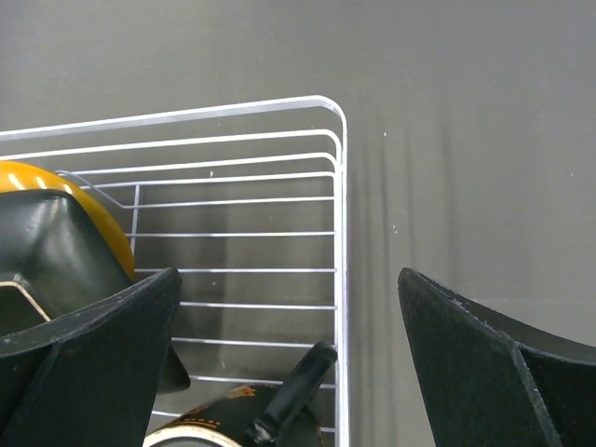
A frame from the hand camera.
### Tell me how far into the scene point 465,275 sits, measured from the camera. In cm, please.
28.8 centimeters

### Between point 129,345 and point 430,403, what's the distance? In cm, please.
9.4 centimeters

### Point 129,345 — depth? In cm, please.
10.3 centimeters

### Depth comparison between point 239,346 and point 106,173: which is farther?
point 106,173

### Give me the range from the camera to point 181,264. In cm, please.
34.8 centimeters

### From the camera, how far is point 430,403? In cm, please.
11.5 centimeters

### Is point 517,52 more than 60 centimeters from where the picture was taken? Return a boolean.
false

